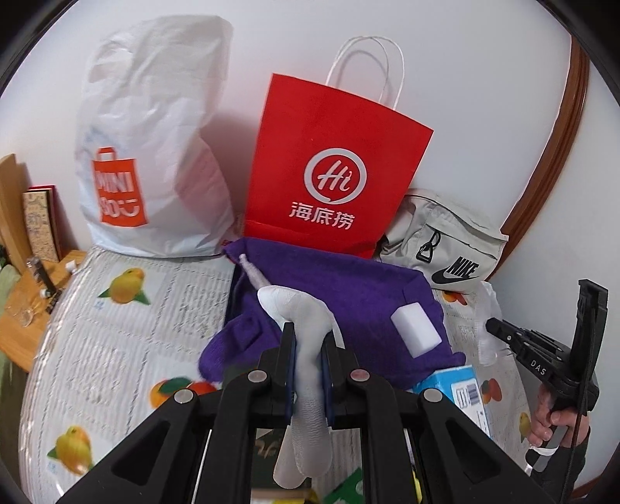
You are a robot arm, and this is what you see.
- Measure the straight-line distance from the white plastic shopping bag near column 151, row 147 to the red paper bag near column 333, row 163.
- 22.2cm.
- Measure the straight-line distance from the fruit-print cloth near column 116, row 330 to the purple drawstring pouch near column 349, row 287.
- 34.9cm.
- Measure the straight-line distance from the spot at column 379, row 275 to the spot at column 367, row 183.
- 16.5cm.
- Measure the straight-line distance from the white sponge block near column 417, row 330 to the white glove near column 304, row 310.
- 26.7cm.
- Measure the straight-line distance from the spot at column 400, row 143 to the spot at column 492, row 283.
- 63.0cm.
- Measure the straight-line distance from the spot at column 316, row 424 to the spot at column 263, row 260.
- 29.2cm.
